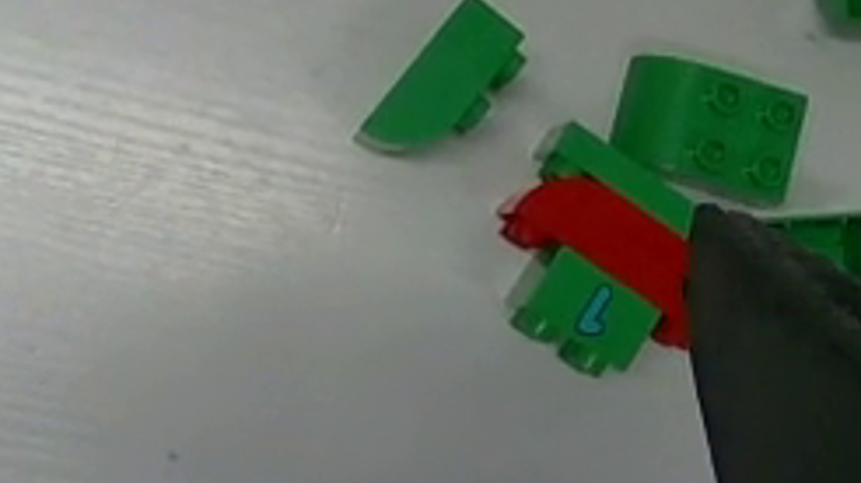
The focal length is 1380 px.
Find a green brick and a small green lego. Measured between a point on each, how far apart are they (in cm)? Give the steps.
Green brick: at (565, 306), depth ≈ 35.5 cm
Small green lego: at (722, 131), depth ≈ 37.5 cm
Offset across the image ≈ 6.4 cm
Depth offset = 37.5 − 35.5 = 2.0 cm
Total distance = √(offset across the image² + depth offset²) = √(6.4² + 2.0²) = 6.7 cm
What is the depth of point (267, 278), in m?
0.380
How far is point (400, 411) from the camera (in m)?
0.378
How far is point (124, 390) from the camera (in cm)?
37.3
